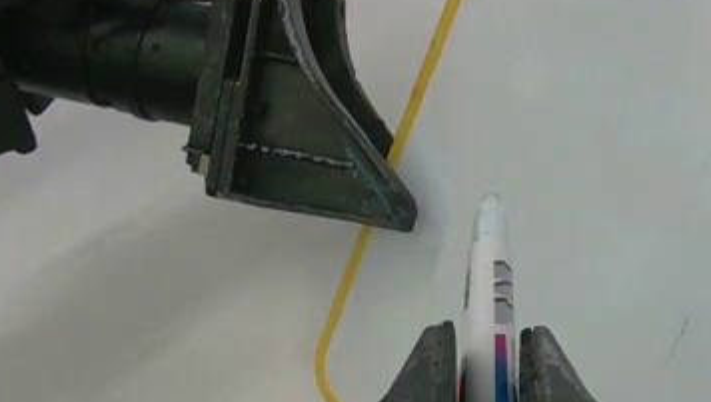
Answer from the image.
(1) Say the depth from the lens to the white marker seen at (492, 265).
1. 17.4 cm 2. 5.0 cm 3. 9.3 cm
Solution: 1
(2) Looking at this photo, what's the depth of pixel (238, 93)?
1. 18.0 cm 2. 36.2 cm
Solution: 2
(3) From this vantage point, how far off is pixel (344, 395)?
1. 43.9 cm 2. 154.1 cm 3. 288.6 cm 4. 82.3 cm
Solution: 1
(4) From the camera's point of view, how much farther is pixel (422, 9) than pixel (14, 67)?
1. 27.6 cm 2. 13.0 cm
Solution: 1
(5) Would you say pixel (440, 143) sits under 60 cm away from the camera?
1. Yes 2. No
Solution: 1
